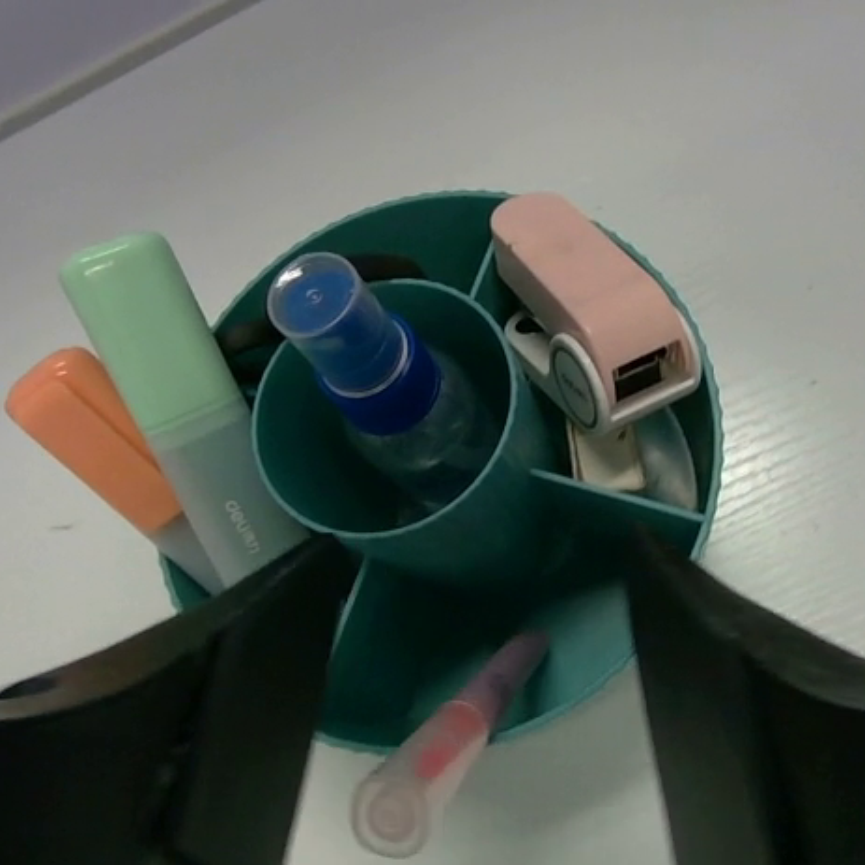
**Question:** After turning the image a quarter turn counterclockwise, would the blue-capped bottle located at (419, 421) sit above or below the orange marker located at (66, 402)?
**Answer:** above

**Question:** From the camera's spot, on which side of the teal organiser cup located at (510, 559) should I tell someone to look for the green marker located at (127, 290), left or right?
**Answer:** left

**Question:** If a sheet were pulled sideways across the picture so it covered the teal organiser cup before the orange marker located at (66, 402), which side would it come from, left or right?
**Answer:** right

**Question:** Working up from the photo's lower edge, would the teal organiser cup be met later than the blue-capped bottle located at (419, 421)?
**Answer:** no

